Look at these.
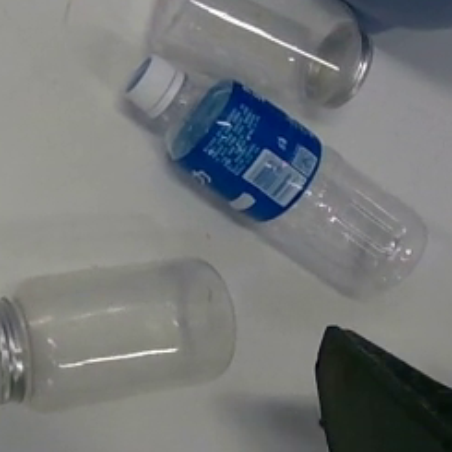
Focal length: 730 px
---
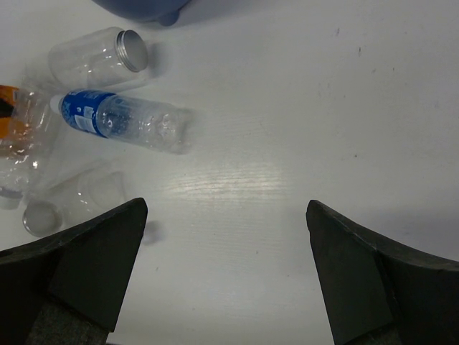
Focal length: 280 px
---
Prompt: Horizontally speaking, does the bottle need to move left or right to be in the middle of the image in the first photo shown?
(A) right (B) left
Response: B

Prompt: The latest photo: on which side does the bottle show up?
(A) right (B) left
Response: B

